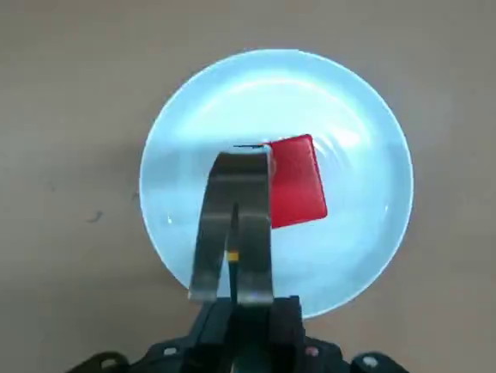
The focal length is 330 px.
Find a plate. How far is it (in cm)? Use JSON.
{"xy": [357, 128], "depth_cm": 23.3}
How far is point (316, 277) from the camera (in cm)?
25.0
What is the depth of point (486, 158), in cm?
24.0
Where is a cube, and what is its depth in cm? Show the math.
Pixel: (299, 180)
Edges: (285, 140), (300, 222)
Size in pixels = √((300 - 285)² + (222 - 140)²) = 83 px
Real size ≈ 4.8 cm
Depth = focal length × real size / size in pixels = 330 × 4.8 / 83 = 19.1 cm
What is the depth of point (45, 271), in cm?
25.8
